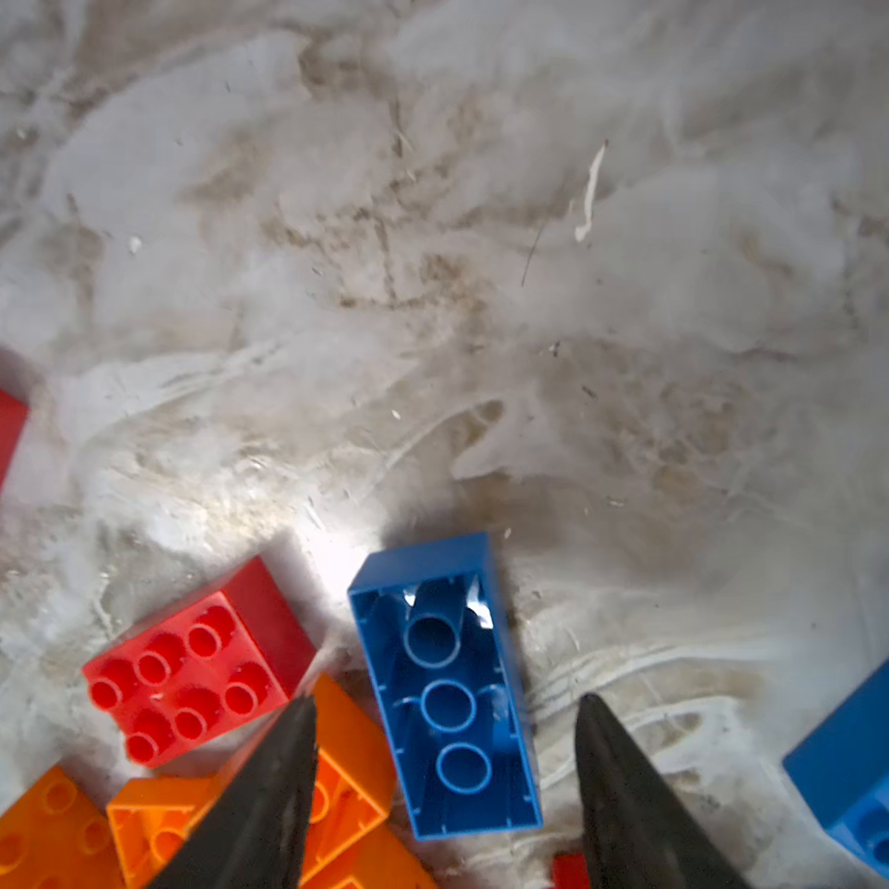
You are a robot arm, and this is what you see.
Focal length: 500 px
Suppose the blue brick at pixel 424,597 gets packed so it sits right over the orange brick at pixel 44,847. In the photo, does the blue brick at pixel 424,597 move right or left? -> Left.
With image x growing to the right, if the target is the blue brick at pixel 424,597 and the gripper is at the orange brick at pixel 44,847, is the error (target x minus gripper x) positive or negative? -> Positive.
